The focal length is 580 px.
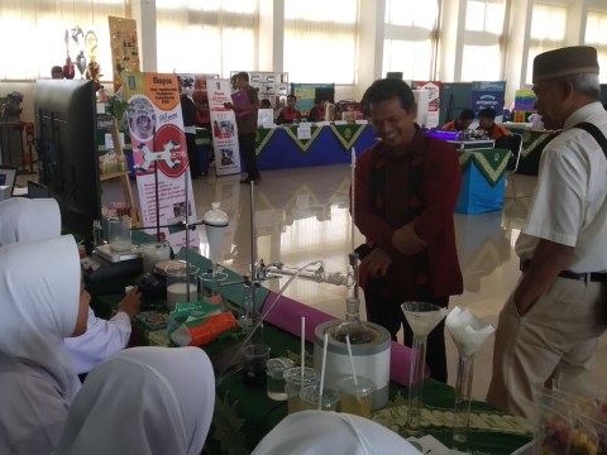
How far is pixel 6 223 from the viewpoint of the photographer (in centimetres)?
180

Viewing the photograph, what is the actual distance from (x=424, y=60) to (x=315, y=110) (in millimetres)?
6100

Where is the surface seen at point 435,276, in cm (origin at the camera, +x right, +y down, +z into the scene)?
(47, 17, 209)

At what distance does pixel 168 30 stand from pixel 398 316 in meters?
9.74

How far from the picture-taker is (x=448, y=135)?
730 cm

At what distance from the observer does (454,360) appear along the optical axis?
2964 mm

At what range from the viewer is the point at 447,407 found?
4.32 ft

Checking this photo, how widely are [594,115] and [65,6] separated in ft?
31.5

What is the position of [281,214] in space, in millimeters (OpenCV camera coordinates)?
(-245, -146, 6344)

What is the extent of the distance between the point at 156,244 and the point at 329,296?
1.88m

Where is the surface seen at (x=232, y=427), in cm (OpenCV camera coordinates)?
(-16, 46, 131)

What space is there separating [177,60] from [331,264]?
7603 mm

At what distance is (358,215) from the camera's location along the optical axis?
2.19 m

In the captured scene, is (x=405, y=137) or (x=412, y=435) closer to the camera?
(x=412, y=435)

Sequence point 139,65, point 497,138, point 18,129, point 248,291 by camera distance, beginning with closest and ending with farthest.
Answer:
point 248,291, point 497,138, point 18,129, point 139,65

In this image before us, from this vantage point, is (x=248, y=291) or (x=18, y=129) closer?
(x=248, y=291)

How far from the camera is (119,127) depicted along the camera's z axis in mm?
4309

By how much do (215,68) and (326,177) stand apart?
4219mm

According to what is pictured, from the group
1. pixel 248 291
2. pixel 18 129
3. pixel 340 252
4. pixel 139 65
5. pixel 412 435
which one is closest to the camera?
pixel 412 435

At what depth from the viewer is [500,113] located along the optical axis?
11.9 meters

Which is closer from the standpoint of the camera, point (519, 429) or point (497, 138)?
point (519, 429)

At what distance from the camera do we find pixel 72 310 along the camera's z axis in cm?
123

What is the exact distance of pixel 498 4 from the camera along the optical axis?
53.3ft
